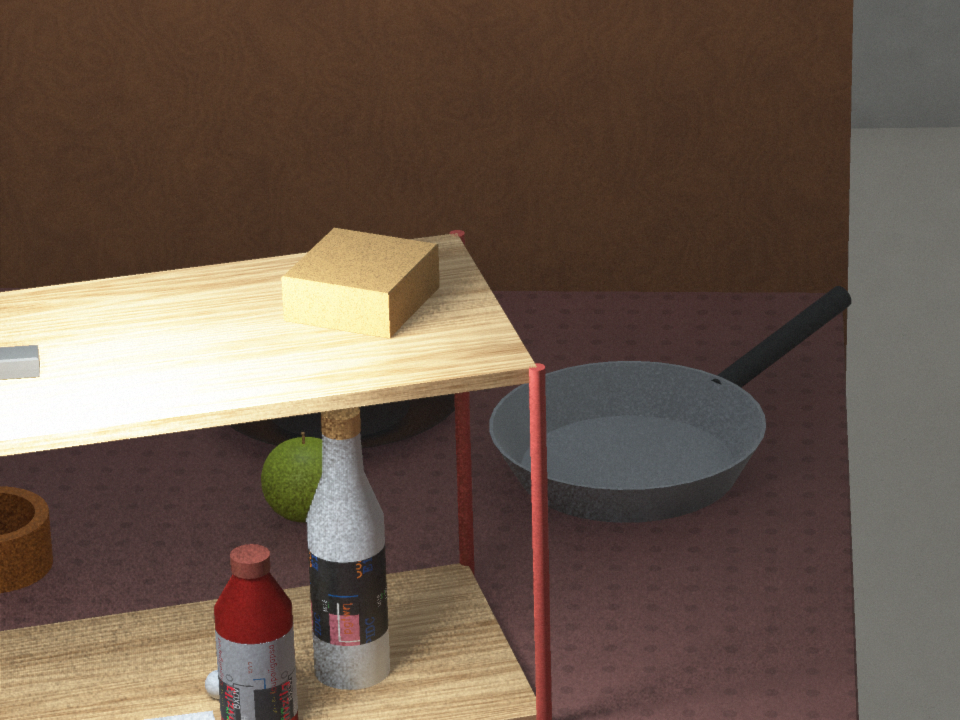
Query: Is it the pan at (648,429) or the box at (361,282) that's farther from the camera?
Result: pan
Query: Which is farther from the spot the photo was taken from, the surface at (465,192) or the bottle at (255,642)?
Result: surface at (465,192)
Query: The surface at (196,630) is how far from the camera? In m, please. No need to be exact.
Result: 3.2
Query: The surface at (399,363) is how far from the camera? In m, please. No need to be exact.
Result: 2.9
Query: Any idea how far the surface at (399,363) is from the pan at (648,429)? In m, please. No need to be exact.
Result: 0.6
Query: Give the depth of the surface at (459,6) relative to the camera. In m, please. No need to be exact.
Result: 3.8
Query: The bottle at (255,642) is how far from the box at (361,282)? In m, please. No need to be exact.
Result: 0.3
